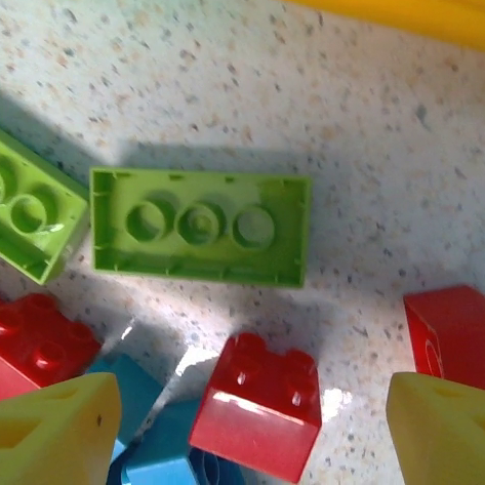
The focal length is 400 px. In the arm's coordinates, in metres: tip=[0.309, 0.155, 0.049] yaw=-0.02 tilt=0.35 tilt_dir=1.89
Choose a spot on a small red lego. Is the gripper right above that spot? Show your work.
Small red lego: pixel (257, 415)
Where the gripper would land: (263, 345)
Gap right in the picture ~ 0.000 m
Gap up in the picture ~ -0.013 m
Picture right, in the arm's axes = (cos(yaw), sin(yaw)) = (cos(-0.02), sin(-0.02)) = (1.000, -0.020)
Picture up, in the arm's axes = (-sin(yaw), cos(yaw)) = (0.020, 1.000)
Move = gap right * picture right + gap up * picture up = 0.000 * (1.000, -0.020) + (-0.013) * (0.020, 1.000) = (0.000, -0.013) m
Target = tip + move = (0.309, 0.155) + (0.000, -0.013) = (0.309, 0.142) m
Distance to move = sqrt(0.000**2 + (-0.013)**2) = 0.013 m
Lined up (within 0.02 m)? 0.013 < 0.02, so yes
